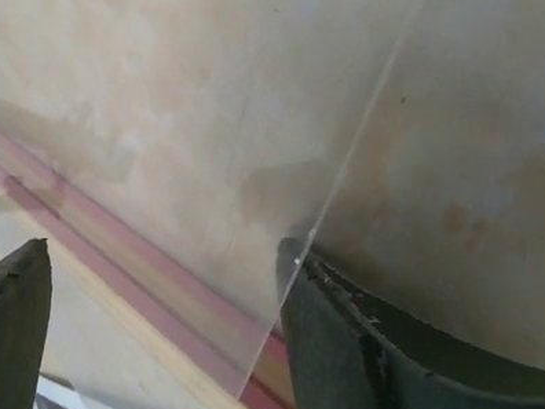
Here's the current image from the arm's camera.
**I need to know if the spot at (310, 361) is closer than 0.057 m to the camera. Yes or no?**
no

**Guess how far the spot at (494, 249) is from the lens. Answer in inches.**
~4.4 in

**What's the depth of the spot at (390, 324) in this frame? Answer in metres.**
~0.097 m

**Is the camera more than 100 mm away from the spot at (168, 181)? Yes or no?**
yes

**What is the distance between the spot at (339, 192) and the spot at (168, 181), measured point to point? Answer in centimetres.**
~6.9 cm

